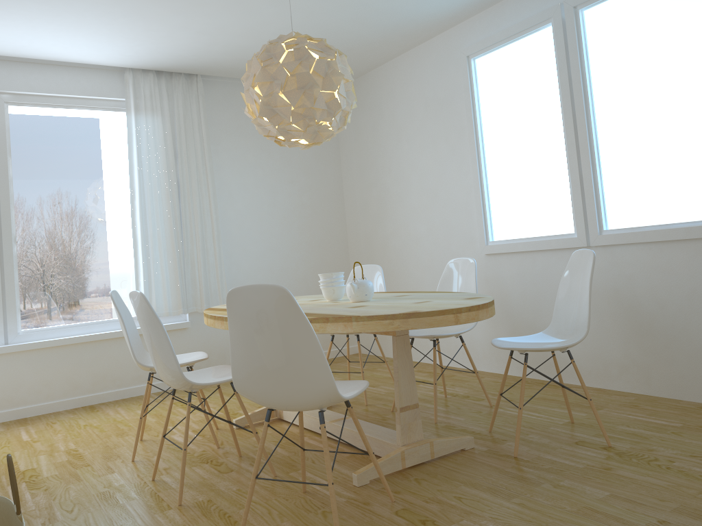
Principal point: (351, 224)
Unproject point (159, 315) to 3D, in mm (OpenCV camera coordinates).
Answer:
(-1568, 742, 4964)

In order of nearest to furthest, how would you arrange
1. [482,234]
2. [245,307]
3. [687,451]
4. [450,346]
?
[245,307] → [687,451] → [482,234] → [450,346]

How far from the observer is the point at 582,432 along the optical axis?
3.00 m

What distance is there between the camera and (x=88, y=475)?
3.01 metres

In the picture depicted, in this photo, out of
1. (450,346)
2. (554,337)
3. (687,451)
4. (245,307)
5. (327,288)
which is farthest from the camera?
(450,346)

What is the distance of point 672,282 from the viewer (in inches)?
135

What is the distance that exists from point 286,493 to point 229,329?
0.87m

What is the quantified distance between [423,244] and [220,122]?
2.15 m

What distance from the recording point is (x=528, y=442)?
9.56 feet

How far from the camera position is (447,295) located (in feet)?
10.1

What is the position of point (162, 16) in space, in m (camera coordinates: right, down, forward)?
(-1.27, -1.41, 4.10)

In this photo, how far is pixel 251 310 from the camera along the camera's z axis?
2.06 metres

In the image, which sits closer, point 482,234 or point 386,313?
point 386,313

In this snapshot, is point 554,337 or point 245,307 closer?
point 245,307

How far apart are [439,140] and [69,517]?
12.0 ft

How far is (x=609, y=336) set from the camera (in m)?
3.77

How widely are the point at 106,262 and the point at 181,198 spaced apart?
799 millimetres

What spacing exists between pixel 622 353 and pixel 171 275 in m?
3.46

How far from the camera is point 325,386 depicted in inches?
80.3

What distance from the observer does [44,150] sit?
4.82 m

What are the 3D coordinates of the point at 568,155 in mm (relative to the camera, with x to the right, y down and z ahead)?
(1398, -448, 3897)

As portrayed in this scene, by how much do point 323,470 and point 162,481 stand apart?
0.76 m
